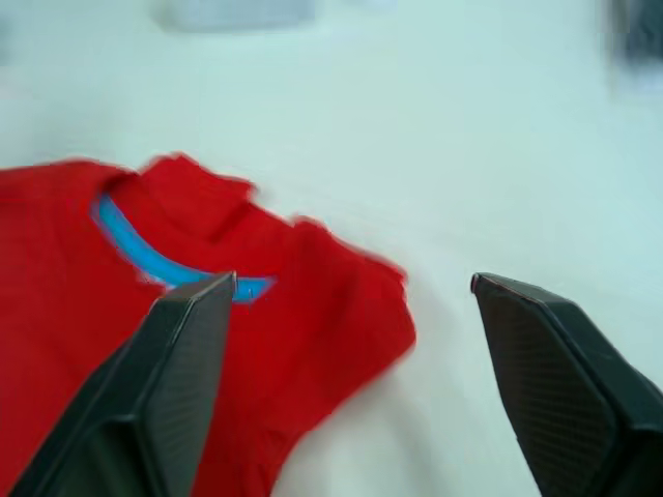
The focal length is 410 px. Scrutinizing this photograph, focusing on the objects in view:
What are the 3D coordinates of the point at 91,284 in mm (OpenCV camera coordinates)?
(-114, 18, 191)

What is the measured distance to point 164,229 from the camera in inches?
8.24

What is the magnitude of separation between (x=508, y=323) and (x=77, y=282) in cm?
19.0

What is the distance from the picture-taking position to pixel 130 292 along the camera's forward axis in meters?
0.188

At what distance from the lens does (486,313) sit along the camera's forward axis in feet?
0.318

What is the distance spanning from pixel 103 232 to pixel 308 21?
277mm

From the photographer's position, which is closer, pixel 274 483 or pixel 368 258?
pixel 274 483

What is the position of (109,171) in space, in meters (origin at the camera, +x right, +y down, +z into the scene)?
(-0.117, -0.039, 0.212)

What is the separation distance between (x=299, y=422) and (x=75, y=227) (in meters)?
0.149

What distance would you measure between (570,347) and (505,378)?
2.6 cm

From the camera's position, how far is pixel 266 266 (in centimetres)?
19.9

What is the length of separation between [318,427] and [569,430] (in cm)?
10.2

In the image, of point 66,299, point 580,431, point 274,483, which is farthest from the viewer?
point 66,299

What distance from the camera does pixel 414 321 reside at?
6.78 inches

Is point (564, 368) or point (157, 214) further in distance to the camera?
point (157, 214)

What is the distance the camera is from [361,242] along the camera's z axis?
211mm

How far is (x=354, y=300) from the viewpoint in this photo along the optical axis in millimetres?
172

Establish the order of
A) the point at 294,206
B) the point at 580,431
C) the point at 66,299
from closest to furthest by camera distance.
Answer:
1. the point at 580,431
2. the point at 66,299
3. the point at 294,206

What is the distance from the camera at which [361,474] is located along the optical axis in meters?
0.139

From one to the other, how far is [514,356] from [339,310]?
9.7 centimetres

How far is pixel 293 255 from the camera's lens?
199 millimetres

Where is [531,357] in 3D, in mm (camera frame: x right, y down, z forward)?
(37, 20, 74)
